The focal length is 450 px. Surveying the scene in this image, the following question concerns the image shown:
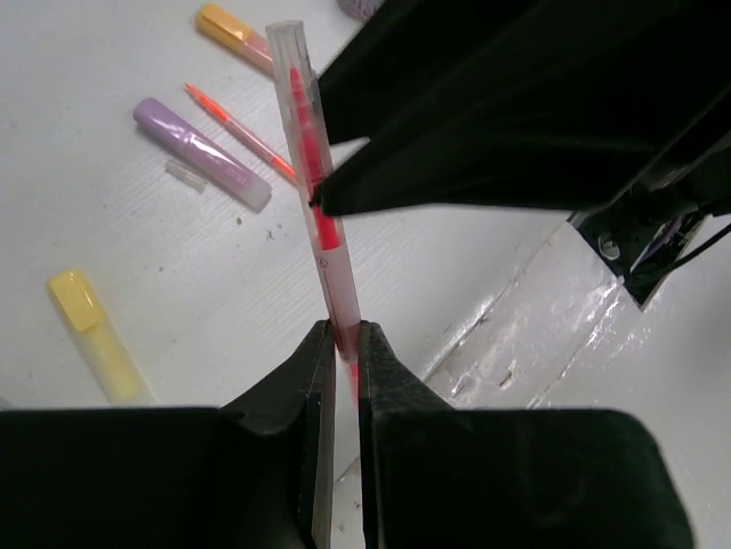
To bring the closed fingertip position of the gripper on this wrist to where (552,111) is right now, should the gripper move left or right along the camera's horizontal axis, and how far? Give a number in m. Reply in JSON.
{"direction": "right", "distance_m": 0.043}

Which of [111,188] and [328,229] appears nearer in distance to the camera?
[328,229]

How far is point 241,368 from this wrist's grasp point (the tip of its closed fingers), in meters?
0.226

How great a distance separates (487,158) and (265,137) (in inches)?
12.60

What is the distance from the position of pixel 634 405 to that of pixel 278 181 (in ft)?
1.354

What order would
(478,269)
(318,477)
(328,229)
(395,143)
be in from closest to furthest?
(318,477), (395,143), (328,229), (478,269)

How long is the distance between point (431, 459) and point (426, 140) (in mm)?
71

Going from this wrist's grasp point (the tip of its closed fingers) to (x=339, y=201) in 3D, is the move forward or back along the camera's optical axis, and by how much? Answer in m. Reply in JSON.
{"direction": "back", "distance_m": 0.048}

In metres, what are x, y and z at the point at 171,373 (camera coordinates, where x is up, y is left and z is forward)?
(-0.069, 0.148, 0.333)

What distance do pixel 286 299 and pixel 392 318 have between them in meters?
0.094

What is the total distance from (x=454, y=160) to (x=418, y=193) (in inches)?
0.48

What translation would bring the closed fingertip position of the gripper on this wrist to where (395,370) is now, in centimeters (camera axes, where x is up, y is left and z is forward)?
(-0.4, -1.2, -4.9)

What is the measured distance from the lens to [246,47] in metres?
0.377

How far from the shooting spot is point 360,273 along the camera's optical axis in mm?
389

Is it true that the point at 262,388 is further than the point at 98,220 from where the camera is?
No

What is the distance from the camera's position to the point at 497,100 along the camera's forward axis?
8.3cm

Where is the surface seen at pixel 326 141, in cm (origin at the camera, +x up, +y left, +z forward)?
(3.7, 1.1, 11.9)

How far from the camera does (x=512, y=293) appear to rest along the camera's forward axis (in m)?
0.430

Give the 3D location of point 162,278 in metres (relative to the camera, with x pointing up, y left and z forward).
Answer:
(0.002, 0.158, 0.341)

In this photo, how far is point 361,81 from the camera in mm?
112

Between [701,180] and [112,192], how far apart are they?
19.39 inches

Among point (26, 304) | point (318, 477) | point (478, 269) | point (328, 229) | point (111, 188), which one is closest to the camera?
point (318, 477)

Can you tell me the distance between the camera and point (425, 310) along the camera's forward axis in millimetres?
403

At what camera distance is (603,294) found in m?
0.460

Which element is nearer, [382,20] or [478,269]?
[382,20]

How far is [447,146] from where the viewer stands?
9.3cm

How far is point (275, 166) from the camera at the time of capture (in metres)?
0.380
